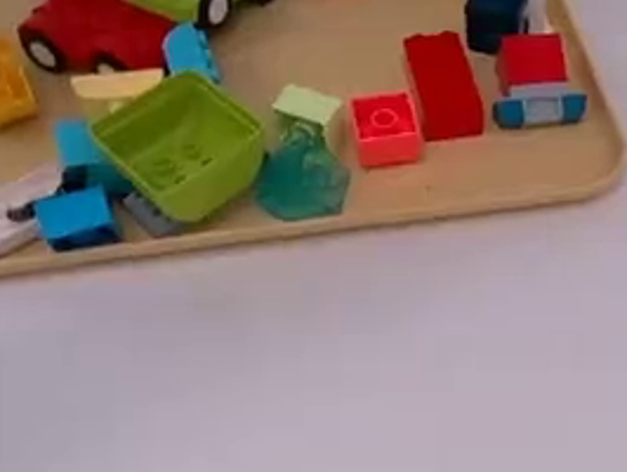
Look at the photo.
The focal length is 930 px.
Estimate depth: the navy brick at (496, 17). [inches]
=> That's 20.2 inches.
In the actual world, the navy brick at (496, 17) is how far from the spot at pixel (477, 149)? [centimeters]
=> That's roughly 8.1 centimeters.
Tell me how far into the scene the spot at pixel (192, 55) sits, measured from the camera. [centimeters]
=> Around 50.5 centimeters.
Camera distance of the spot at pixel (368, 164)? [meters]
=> The depth is 0.479 meters.
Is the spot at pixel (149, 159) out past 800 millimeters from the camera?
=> no
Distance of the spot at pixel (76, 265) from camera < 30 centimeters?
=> no
